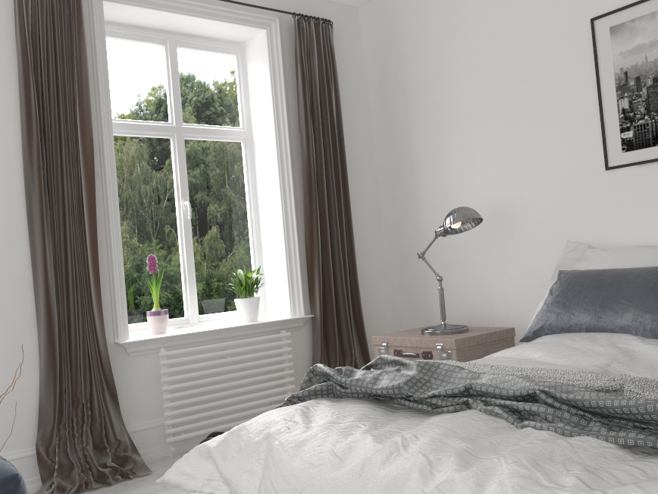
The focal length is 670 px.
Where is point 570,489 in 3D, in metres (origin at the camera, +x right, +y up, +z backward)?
(0.48, -0.48, -1.35)

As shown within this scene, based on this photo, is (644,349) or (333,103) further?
(333,103)

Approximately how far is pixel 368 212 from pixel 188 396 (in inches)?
73.3

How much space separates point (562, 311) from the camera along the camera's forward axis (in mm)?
3063

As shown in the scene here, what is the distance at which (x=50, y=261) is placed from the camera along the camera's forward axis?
3440mm

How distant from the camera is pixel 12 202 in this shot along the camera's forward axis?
341 centimetres

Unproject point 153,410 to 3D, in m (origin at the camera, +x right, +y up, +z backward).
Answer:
(-0.99, -0.92, -3.79)

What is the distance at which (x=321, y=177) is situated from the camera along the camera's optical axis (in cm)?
451

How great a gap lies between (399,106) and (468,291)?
139 cm

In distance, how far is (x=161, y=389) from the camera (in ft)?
12.2

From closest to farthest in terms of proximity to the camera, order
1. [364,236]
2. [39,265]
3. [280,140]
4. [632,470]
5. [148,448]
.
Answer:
1. [632,470]
2. [39,265]
3. [148,448]
4. [280,140]
5. [364,236]

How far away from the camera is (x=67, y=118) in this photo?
11.6 feet

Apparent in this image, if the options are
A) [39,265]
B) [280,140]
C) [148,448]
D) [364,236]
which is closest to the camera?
[39,265]

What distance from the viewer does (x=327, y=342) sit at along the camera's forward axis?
176 inches

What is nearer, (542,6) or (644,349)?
(644,349)

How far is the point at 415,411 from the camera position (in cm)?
216

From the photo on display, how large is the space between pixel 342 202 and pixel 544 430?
9.96ft

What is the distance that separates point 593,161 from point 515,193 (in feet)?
1.70

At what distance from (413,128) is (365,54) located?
0.76 metres

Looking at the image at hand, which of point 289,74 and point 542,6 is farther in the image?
point 289,74

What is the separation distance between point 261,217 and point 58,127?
1546 millimetres

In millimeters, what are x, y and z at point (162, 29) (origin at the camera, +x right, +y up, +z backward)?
(-1080, 1407, -4352)

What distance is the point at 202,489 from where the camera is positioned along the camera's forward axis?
2.19 metres
